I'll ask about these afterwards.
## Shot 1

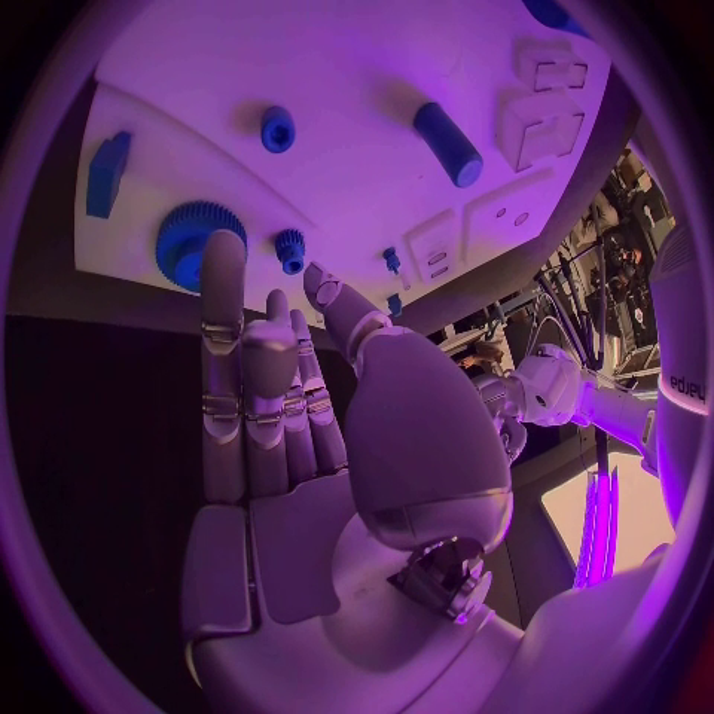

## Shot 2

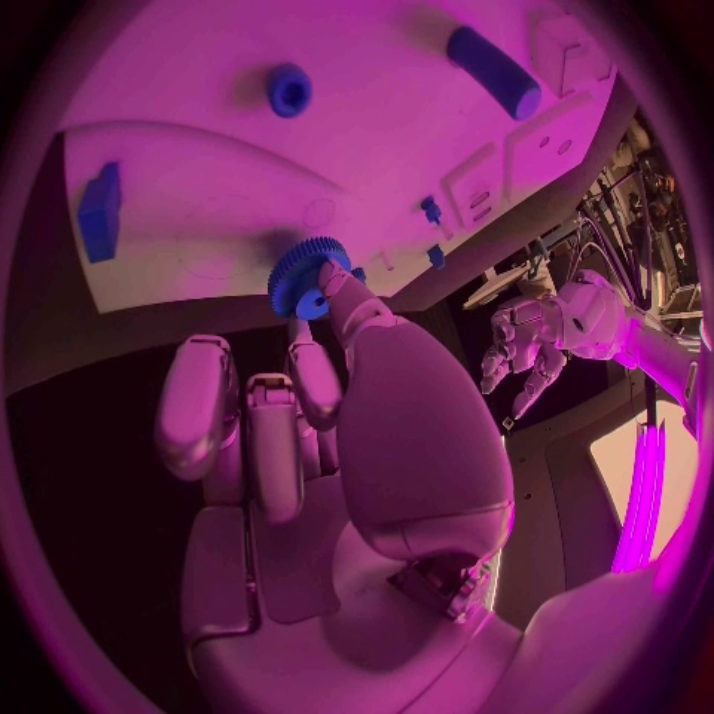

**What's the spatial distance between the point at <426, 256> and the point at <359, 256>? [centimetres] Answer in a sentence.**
My estimate is 12.4 cm.

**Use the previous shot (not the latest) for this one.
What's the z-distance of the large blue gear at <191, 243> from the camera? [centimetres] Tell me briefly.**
Around 8.2 cm.

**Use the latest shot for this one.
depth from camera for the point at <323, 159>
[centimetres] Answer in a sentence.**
The point at <323, 159> sits about 7.6 cm away.

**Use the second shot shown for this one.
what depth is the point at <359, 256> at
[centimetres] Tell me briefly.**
About 19.3 cm from the camera.

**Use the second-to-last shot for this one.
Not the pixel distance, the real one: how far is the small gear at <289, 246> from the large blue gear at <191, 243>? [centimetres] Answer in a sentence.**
They're about 6.3 cm apart.

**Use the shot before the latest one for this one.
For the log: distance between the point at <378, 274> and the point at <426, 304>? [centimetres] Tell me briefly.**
19.2 cm

